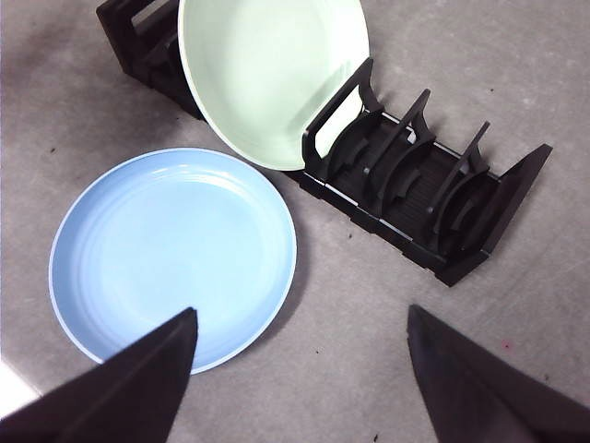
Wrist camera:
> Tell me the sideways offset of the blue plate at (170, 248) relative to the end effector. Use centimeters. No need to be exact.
Left: 12 centimeters.
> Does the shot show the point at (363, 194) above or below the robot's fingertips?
Above.
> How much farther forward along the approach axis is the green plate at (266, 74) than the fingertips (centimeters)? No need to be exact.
Around 29 centimeters.
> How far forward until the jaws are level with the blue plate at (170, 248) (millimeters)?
Around 225 millimeters.
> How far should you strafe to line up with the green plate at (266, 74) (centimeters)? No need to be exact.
Left: 3 centimeters.
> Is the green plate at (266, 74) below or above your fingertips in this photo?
Above.
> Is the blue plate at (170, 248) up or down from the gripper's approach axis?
Down.
